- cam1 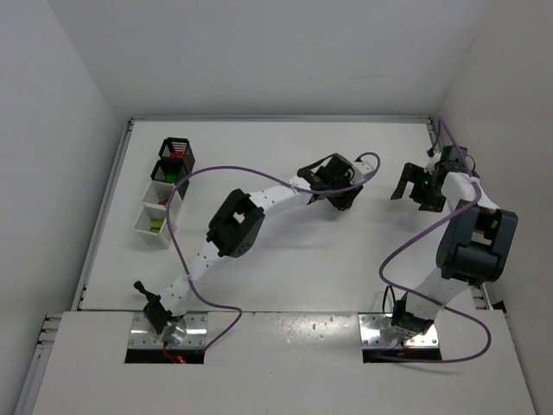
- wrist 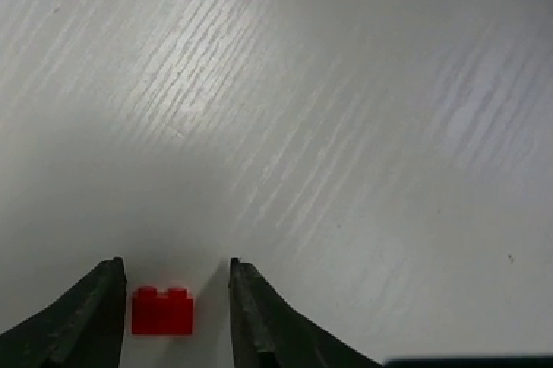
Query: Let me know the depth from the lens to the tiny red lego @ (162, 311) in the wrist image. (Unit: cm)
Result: 14.4 cm
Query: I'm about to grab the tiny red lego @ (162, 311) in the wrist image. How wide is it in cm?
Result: 1.5 cm
